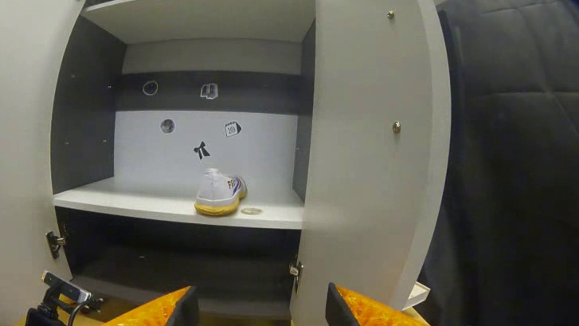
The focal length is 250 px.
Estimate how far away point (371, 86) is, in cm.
17.7
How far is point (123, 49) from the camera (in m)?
0.536
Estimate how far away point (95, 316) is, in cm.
40.5
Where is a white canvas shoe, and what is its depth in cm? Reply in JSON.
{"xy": [224, 188], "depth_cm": 38.2}
